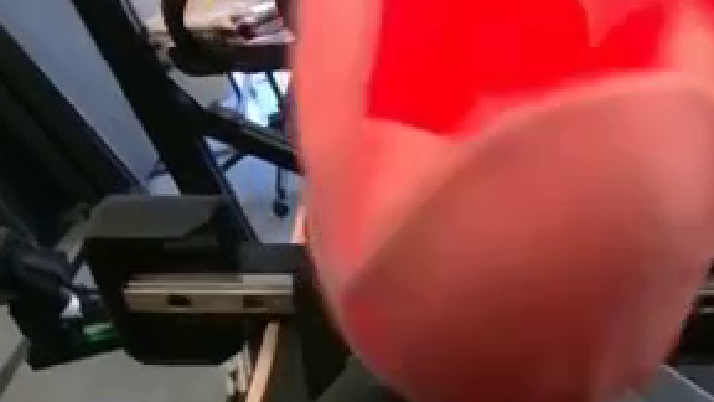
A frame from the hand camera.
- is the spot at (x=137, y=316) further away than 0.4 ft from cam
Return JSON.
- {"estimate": true}
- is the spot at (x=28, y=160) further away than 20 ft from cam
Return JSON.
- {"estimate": false}
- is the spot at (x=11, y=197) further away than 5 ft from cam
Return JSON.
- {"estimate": true}
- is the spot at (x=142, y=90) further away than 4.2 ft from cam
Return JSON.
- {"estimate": false}
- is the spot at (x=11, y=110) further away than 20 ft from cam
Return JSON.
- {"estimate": false}
